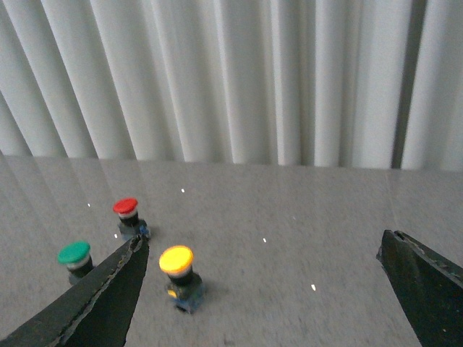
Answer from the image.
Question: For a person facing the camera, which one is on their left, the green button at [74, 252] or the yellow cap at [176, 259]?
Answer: the yellow cap

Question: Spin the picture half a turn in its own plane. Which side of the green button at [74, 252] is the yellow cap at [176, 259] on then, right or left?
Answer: left

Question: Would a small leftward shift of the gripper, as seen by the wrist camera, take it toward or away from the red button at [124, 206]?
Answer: toward

